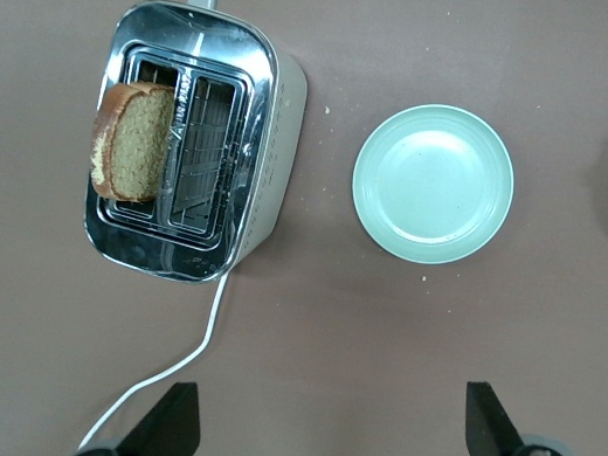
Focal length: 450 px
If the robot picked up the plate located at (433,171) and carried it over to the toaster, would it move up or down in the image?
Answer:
up
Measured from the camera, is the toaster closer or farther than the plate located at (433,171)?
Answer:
closer
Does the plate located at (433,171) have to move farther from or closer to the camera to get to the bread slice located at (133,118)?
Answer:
closer
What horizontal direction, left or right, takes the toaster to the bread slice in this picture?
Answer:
left
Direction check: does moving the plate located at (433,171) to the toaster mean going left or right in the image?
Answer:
left
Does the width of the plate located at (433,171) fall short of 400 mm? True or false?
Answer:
true
